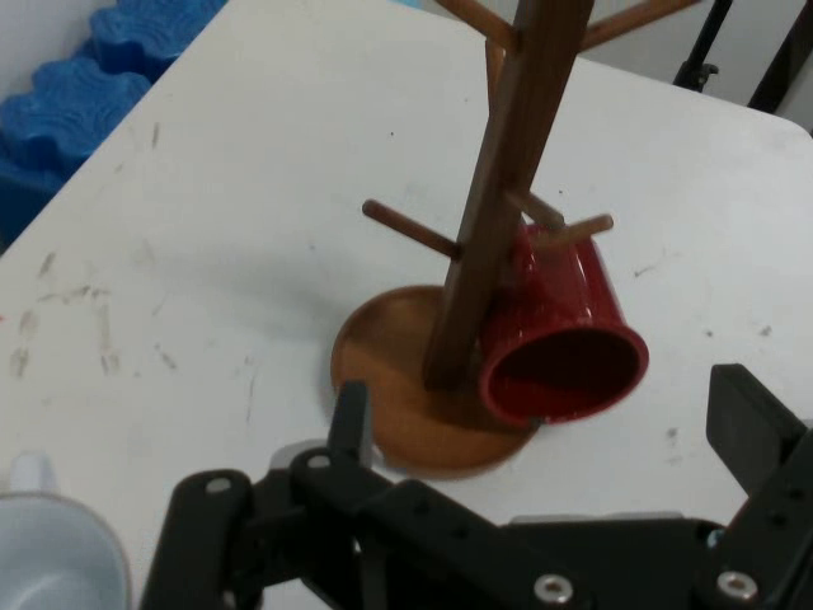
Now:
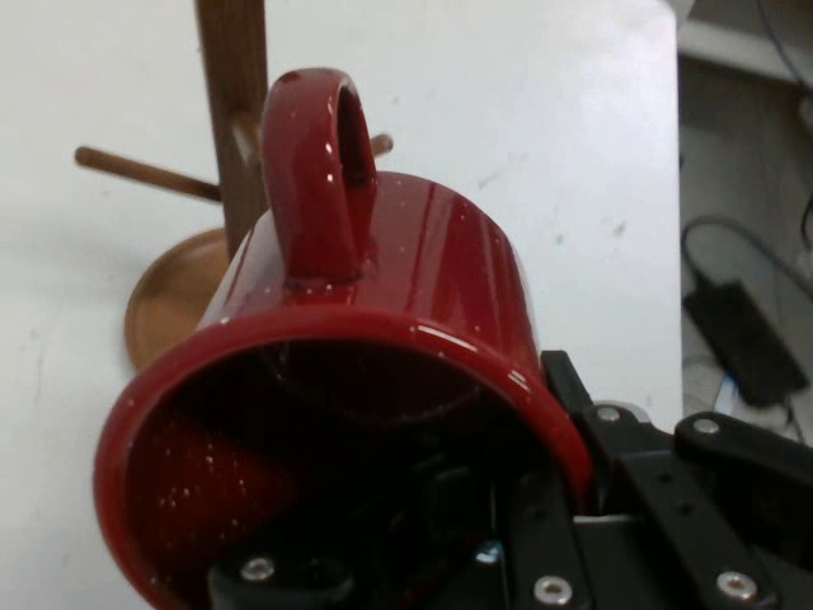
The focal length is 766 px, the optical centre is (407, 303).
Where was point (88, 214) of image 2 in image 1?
[295, 261]
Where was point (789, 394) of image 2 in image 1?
out of view
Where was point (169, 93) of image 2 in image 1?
[366, 166]
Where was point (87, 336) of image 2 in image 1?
[292, 364]
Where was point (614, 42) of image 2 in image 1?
[759, 161]
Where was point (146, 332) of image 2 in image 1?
[349, 366]
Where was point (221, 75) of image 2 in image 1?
[508, 155]
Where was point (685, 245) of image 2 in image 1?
hidden
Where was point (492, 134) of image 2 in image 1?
[646, 230]
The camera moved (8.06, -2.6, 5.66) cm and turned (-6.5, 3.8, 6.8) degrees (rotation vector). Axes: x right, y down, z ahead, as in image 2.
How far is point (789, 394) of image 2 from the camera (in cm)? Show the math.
Same point in image 1: out of view, so can't triangulate
Depth by eye: about 112.9 cm
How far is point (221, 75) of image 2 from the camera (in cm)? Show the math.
Same point in image 1: (508, 155)
Lens distortion: small
Without the rotation = (508, 155) rotated by (6.5, -3.8, -6.8) degrees = (435, 55)
Parallax in x = 435 - 221 = 214 px
Pixels from centre = 435 - 407 = 28 px
Depth = (focal length * move right - pixels from centre * move ahead) / parallax = (766 * 8.06 - 28 * 5.66) / 214 = (6173.96 - 158.48) / 214 = 6015.48 / 214 = 28.1 cm
